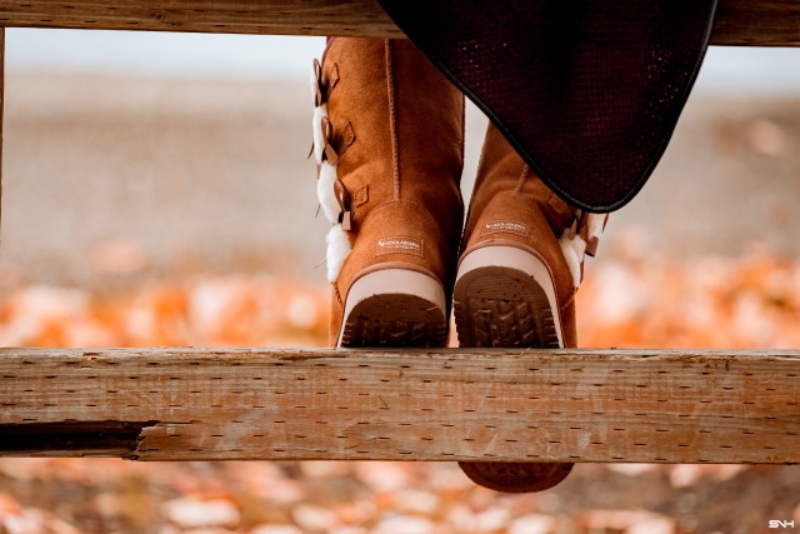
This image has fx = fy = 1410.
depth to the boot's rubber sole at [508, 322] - 1128 millimeters
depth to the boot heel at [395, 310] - 1103 millimeters
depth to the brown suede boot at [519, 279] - 1104 millimeters
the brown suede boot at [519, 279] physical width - 99 millimeters
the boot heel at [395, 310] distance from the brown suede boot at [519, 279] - 100 millimeters
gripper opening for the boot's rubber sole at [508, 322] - 82 millimeters
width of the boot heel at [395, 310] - 81 millimeters
